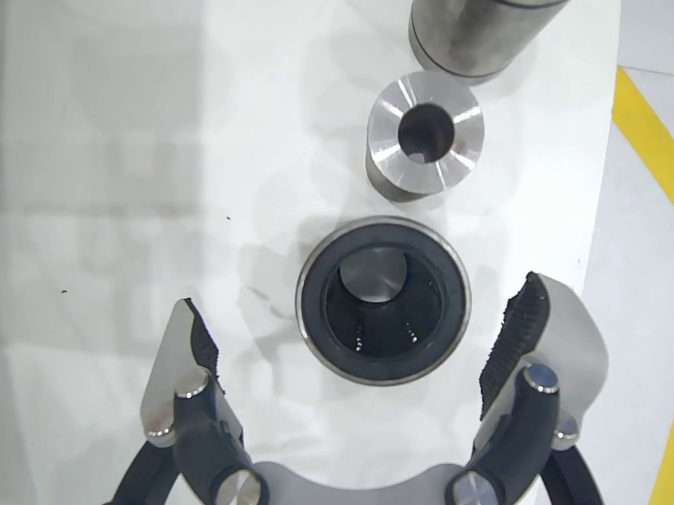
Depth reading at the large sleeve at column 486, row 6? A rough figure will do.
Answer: ~9 cm
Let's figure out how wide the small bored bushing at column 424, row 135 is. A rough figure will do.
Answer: ~4 cm
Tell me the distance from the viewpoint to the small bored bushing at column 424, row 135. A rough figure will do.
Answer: ~11 cm
